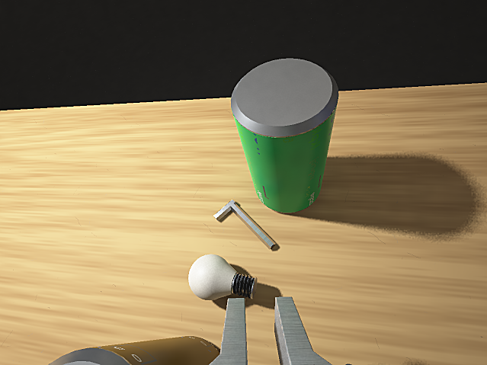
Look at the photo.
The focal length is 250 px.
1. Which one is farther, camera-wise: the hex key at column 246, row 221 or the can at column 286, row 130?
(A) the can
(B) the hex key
B
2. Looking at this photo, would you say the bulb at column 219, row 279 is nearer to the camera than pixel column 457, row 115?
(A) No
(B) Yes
B
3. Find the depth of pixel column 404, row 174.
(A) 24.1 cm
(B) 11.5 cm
A
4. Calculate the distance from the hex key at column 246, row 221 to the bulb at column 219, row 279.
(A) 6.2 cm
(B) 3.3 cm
A
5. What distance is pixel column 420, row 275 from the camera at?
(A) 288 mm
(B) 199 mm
B
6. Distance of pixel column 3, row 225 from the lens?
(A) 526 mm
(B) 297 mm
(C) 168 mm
B
